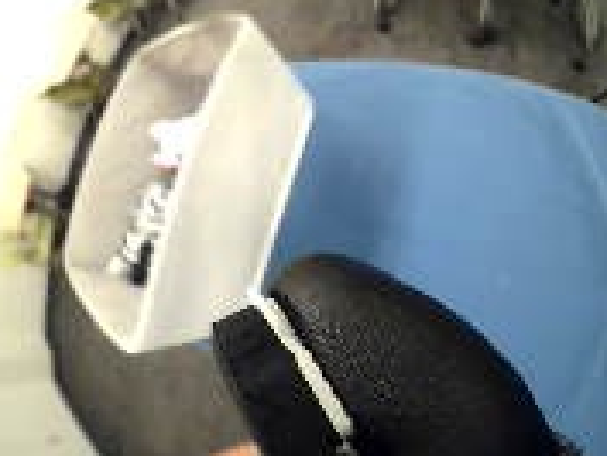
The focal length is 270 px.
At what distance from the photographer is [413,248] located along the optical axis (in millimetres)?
296

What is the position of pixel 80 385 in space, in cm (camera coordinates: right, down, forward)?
(-193.0, 154.7, 170.1)

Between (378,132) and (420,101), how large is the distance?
0.227 ft

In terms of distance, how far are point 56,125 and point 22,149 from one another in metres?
0.432

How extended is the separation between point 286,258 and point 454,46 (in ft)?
4.338

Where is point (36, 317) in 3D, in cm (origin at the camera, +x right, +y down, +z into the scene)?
(-272.2, 106.9, 185.9)

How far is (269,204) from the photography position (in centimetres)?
31.0

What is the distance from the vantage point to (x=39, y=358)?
1.821m

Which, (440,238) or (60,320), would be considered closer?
(440,238)

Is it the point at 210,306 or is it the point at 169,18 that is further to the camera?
the point at 169,18

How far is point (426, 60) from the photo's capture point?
1046 mm

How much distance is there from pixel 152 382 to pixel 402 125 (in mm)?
1856

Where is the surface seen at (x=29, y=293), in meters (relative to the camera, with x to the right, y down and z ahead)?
(-2.722, 0.788, 1.792)

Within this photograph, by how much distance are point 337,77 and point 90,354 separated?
8.387 ft

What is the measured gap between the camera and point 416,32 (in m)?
1.073

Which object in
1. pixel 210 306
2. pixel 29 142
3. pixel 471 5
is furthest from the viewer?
pixel 29 142

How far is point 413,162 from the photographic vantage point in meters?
0.307

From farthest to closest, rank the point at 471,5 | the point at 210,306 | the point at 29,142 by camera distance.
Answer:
the point at 29,142 > the point at 471,5 > the point at 210,306

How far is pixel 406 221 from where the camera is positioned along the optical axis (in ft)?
0.993

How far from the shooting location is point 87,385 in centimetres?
165.4

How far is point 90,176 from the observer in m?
0.278

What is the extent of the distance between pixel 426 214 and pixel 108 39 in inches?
131.37

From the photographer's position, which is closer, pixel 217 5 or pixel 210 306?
pixel 210 306
